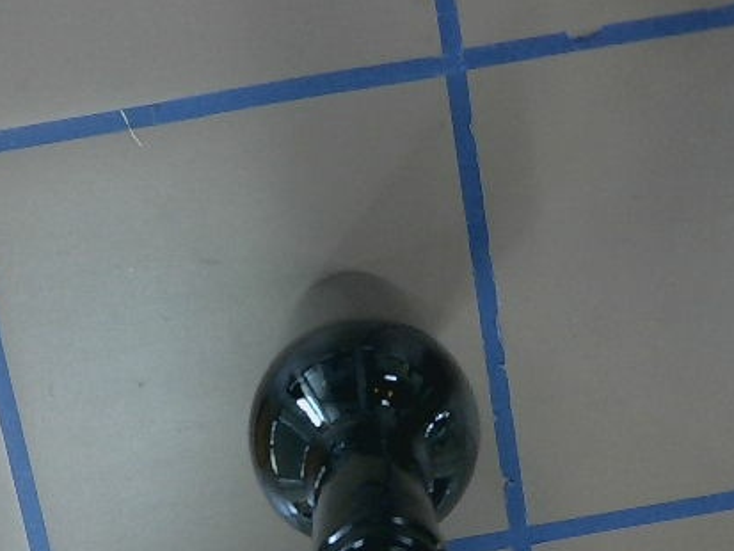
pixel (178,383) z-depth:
40.2 centimetres
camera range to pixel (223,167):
38.9 centimetres
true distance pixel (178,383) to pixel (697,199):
26.7 centimetres
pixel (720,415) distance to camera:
41.2 centimetres
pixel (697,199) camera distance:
39.8 centimetres
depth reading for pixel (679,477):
41.6 centimetres
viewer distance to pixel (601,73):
38.8 centimetres
